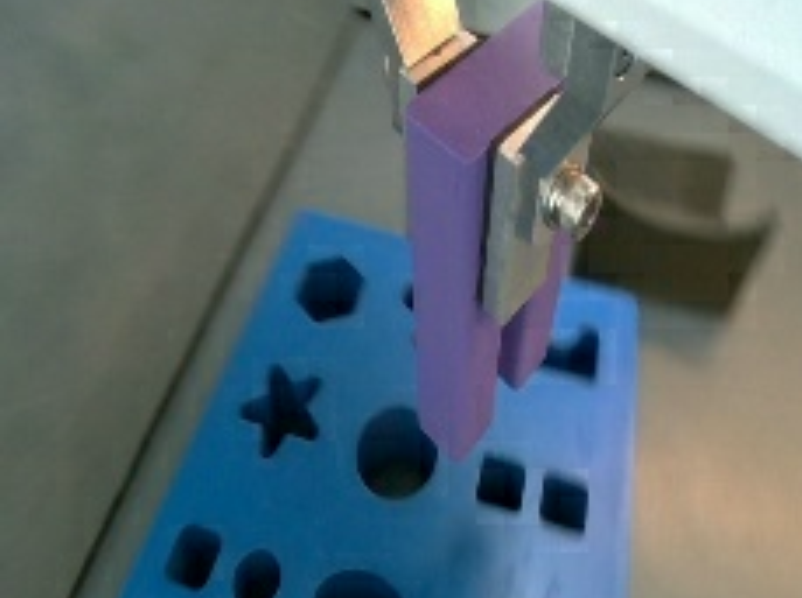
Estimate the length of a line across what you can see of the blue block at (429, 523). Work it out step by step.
True span ≈ 22.3 cm
Edge pixels: (188, 460), (625, 574)
Span in pixels = √((625 - 188)² + (574 - 460)²) = 452 px
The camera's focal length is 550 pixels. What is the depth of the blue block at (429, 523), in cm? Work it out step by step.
Depth = focal length × true span / span in pixels = 550 × 22.3 / 452 = 27.1 cm
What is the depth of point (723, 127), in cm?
50.9
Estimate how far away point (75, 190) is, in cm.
31.6
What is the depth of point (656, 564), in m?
0.32
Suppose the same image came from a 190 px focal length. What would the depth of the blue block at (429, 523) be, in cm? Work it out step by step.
Depth = focal length × true span / span in pixels = 190 × 22.3 / 452 = 9.4 cm
